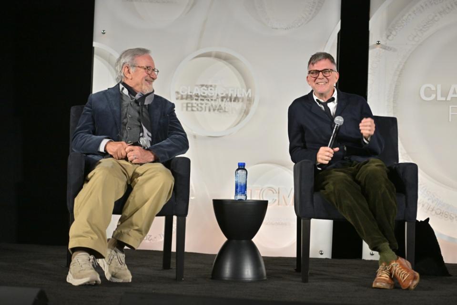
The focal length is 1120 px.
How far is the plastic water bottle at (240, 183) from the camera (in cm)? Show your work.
Opposite edges: (241, 162), (240, 199)
Actual size ≈ 22.3 cm
Size in pixels = √((241 − 240)² + (199 − 162)²) = 37 px
Distance = focal length × actual size ÷ size in pixels = 1120 × 22.3 ÷ 37 = 675.0 cm
